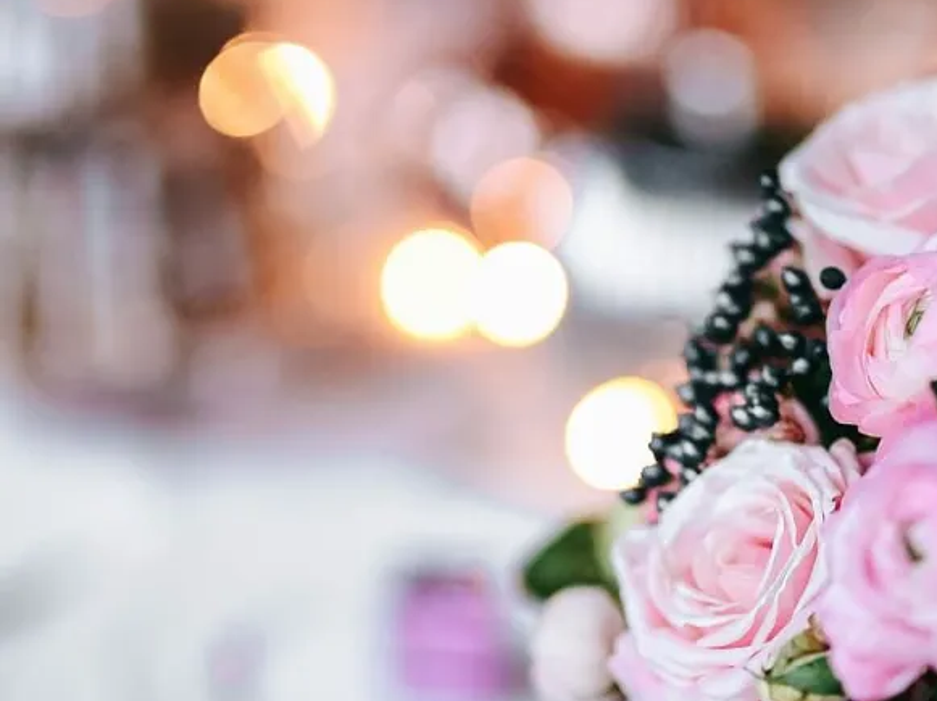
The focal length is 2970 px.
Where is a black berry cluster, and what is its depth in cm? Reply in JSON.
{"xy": [745, 352], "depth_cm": 65.4}
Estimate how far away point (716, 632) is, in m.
0.593
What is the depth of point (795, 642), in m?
0.585
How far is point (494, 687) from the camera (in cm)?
98.0
